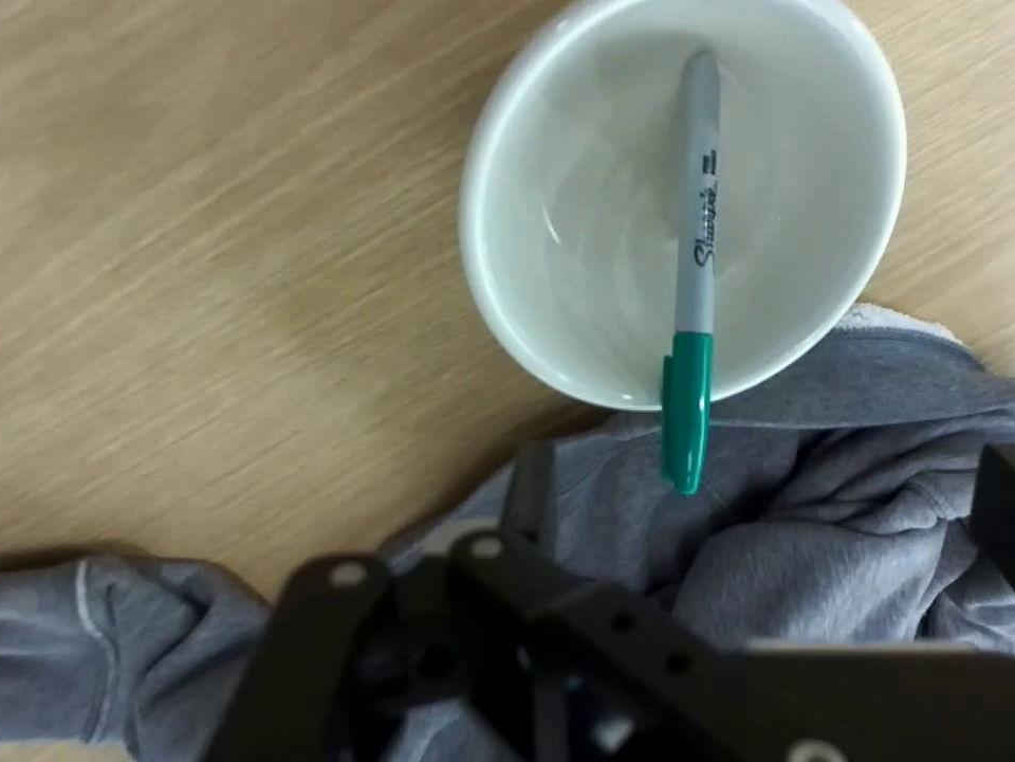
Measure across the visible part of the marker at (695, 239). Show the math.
Physical span ≈ 13.6 cm
Opposite edges: (679, 492), (708, 50)
Span in the image = √((708 - 679)² + (492 - 50)²) = 443 px
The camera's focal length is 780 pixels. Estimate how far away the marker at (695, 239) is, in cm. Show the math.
Depth = focal length × physical span / span in the image = 780 × 13.6 / 443 = 23.9 cm
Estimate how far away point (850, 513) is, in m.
0.321
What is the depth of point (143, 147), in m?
0.225
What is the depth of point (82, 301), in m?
0.245
